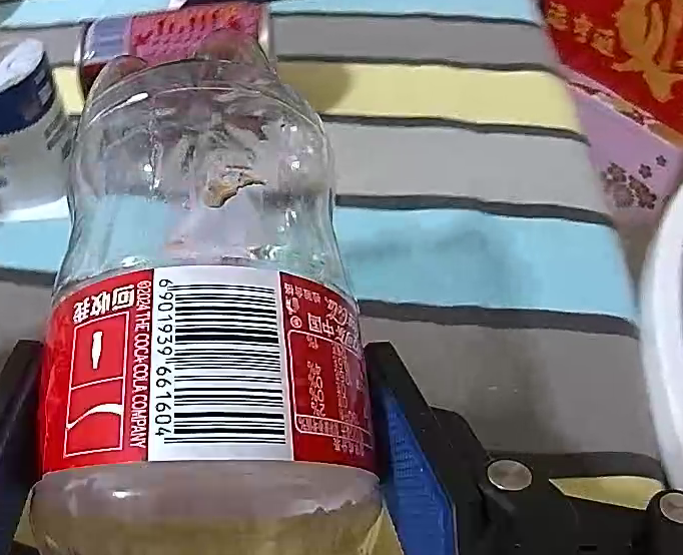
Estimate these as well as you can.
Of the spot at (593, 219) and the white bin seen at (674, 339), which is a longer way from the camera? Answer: The spot at (593, 219)
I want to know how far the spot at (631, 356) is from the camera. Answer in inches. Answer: 7.5in
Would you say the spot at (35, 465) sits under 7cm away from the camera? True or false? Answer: False
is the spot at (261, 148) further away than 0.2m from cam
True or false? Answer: False
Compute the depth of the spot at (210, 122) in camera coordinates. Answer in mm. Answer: 106mm
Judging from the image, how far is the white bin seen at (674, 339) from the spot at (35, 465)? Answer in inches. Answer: 7.4in
